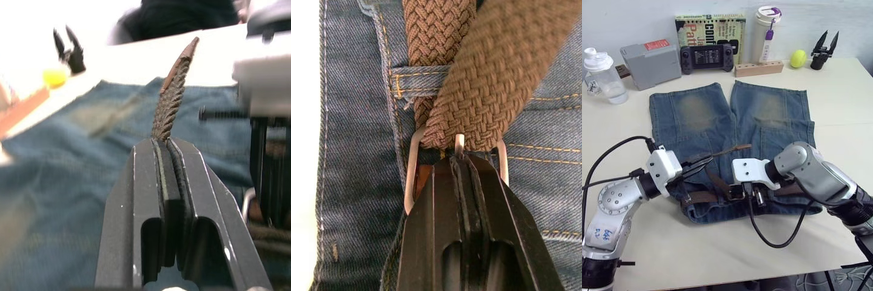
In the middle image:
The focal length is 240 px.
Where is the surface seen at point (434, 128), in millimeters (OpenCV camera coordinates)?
(-1, -7, 95)

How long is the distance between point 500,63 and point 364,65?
7.2cm

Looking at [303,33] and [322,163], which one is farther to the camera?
[303,33]

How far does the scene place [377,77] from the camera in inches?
4.62

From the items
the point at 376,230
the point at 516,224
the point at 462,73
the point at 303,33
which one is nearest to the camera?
the point at 516,224

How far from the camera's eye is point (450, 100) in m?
0.09

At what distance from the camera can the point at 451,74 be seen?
3.43 inches

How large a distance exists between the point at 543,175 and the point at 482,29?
0.07 meters

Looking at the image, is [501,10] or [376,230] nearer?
[501,10]

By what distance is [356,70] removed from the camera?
119 mm

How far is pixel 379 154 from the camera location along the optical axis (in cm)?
11.1

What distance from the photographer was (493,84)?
0.08 metres

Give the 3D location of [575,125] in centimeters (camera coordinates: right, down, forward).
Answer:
(6.8, -1.0, 11.3)

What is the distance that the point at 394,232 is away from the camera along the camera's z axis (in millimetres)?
104

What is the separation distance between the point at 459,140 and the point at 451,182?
1.01 inches

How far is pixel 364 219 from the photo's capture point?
0.10 metres

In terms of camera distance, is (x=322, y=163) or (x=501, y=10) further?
(x=322, y=163)

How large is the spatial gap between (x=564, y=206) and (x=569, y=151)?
0.086 feet

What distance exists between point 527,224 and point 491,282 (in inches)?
0.69

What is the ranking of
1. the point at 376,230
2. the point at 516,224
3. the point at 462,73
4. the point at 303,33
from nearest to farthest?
the point at 516,224 < the point at 462,73 < the point at 376,230 < the point at 303,33

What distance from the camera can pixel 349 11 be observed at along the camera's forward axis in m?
0.12

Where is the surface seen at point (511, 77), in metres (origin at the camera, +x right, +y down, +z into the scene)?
(0.025, -0.022, 0.078)

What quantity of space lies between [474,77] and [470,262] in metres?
0.06
